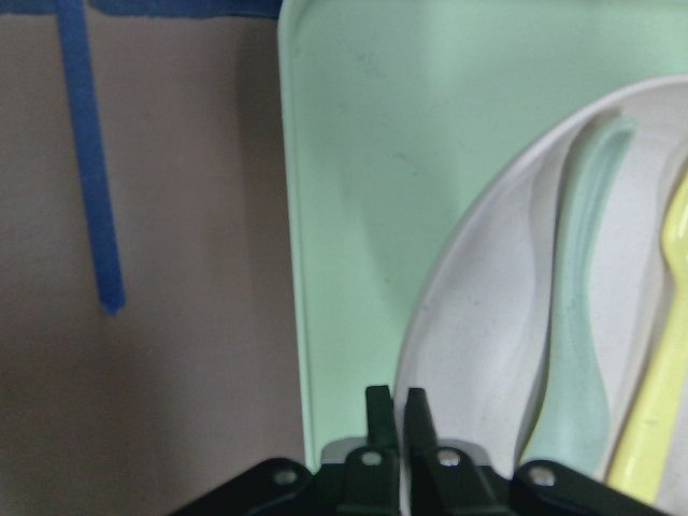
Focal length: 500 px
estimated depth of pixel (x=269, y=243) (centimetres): 22.6
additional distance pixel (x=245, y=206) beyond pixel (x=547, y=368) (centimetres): 3.3
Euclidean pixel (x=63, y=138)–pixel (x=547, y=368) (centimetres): 20.2
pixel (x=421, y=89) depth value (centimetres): 23.4
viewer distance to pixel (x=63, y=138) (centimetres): 18.9
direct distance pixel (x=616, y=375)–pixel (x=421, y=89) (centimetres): 15.1
